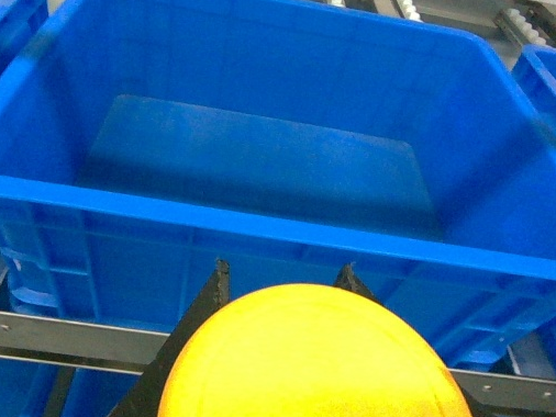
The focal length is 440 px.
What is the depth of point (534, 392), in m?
0.388
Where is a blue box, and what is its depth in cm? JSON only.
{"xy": [181, 123], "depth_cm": 53.6}
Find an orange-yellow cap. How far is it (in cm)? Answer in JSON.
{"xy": [301, 361], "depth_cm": 6.6}
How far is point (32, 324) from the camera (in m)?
0.339
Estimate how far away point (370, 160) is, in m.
0.549
